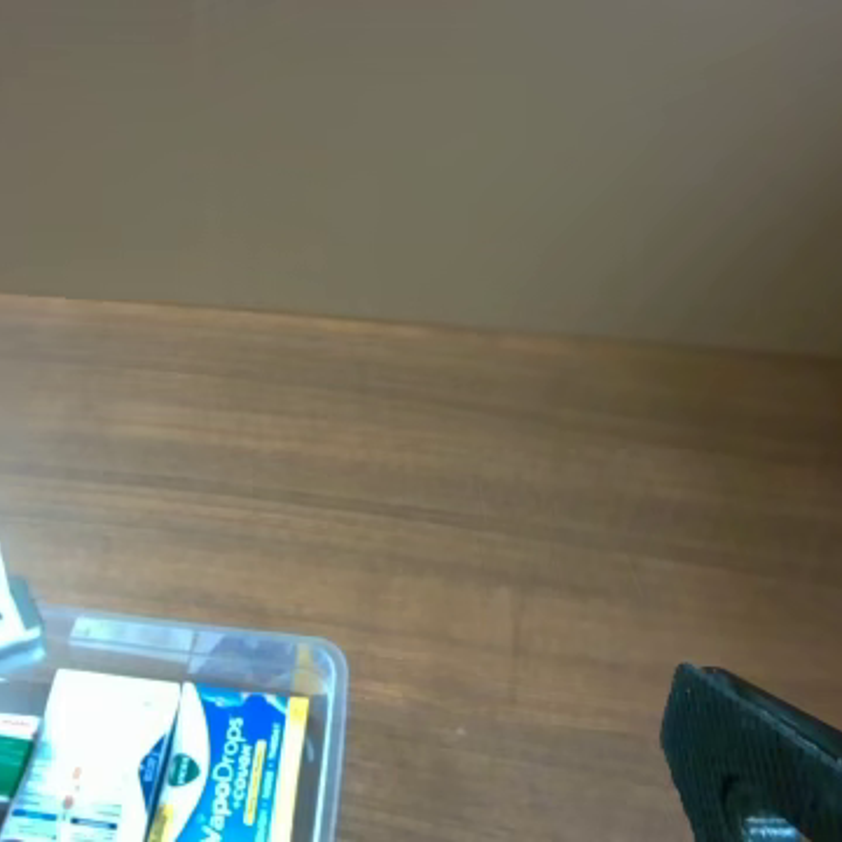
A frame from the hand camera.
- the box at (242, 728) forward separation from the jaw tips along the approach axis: 0.266 m
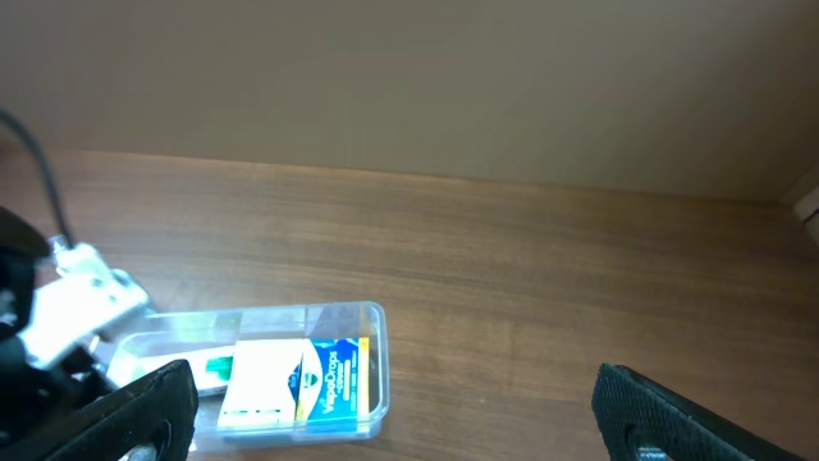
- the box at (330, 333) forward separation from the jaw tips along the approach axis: 0.349 m
